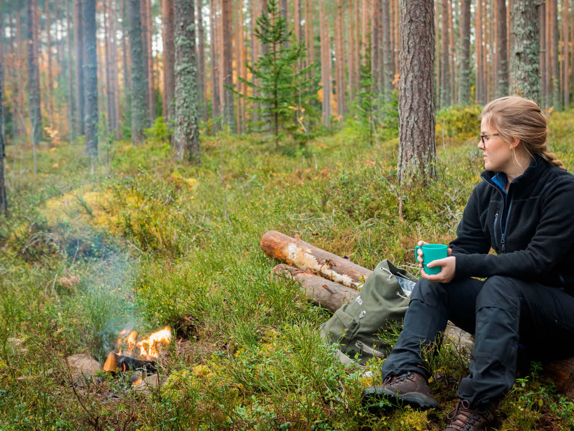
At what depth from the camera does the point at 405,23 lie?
6103mm

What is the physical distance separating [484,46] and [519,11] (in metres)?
27.3

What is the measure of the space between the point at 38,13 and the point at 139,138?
894 inches

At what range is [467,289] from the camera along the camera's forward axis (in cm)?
247

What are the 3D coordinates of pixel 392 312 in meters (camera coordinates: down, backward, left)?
(0.68, -3.06, -0.74)

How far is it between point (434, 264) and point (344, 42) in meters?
33.8

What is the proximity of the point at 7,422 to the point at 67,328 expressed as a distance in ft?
4.16

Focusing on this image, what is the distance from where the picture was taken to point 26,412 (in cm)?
290

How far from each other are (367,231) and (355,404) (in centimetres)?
294

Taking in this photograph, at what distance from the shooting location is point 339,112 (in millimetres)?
37206

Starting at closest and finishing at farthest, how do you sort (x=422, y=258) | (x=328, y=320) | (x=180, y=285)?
(x=422, y=258) → (x=328, y=320) → (x=180, y=285)

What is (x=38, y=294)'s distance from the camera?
489cm

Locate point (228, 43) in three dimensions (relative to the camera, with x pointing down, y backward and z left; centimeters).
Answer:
(-681, -1759, 229)

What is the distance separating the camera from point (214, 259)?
488 centimetres

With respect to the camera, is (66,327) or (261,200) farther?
(261,200)

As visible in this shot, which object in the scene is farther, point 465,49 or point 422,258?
point 465,49

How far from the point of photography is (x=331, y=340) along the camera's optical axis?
328 cm

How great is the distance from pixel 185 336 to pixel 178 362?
2.34 ft

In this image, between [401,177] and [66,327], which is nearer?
[66,327]

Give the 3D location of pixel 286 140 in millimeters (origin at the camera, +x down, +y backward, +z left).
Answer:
(-2062, -12069, 5)

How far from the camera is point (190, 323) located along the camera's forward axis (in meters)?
4.08

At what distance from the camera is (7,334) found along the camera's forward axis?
13.6 feet

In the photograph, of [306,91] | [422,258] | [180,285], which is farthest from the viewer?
[306,91]
